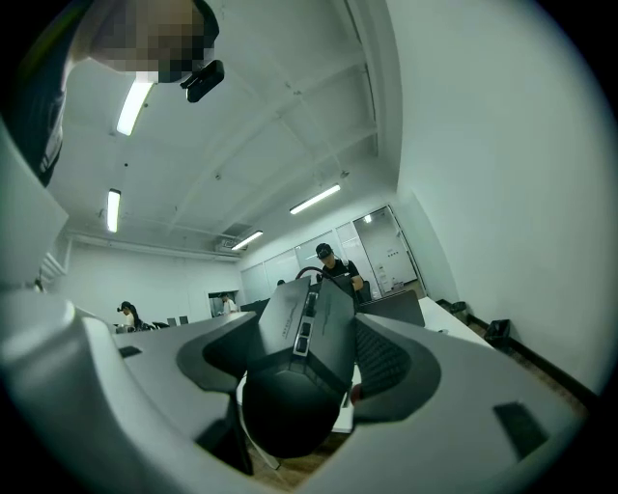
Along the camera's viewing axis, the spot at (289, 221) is 4.01 metres out.
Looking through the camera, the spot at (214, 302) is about 4.23 metres away.
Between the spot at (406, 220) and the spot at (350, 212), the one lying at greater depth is the spot at (350, 212).
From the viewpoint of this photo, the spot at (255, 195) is 3.27 metres away.
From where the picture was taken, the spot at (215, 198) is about 3.00 metres away.
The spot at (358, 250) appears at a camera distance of 3.09 metres.
